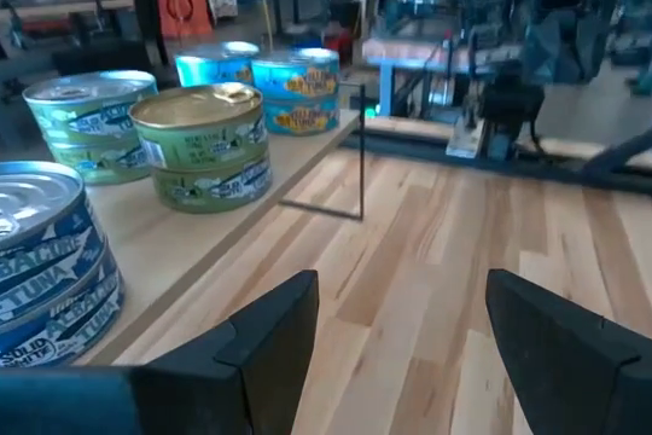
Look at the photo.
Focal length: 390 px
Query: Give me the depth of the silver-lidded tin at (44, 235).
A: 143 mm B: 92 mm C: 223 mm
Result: A
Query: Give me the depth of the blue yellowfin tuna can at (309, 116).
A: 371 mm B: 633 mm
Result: A
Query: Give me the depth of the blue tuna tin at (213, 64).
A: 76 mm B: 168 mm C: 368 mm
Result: C
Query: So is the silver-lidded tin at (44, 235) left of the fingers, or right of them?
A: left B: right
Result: A
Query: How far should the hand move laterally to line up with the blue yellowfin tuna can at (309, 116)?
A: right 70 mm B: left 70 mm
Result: B
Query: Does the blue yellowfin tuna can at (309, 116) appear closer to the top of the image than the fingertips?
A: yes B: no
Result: A
